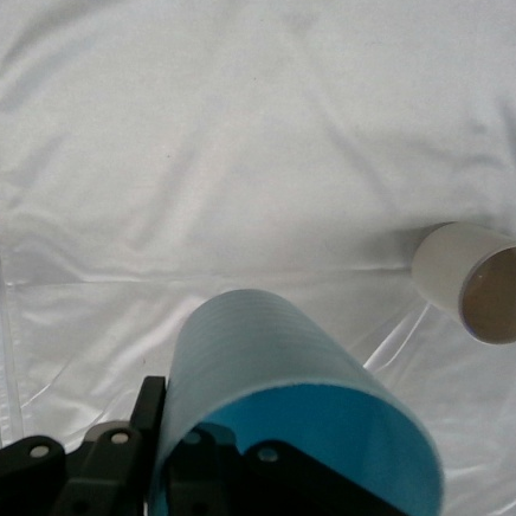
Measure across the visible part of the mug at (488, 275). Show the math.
True size ≈ 8.7 cm
Endpoints: (468, 332), (503, 235)
Size in the image = sqrt((503 - 468)^2 + (332 - 235)^2) = 103 px
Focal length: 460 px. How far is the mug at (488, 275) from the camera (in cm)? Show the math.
Depth = focal length * true size / size in the image = 460 * 8.7 / 103 = 38.9 cm
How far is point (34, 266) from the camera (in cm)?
44.1
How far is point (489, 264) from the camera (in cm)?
43.1
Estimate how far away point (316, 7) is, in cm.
39.0
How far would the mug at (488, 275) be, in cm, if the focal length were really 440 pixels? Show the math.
Depth = focal length * true size / size in the image = 440 * 8.7 / 103 = 37.2 cm
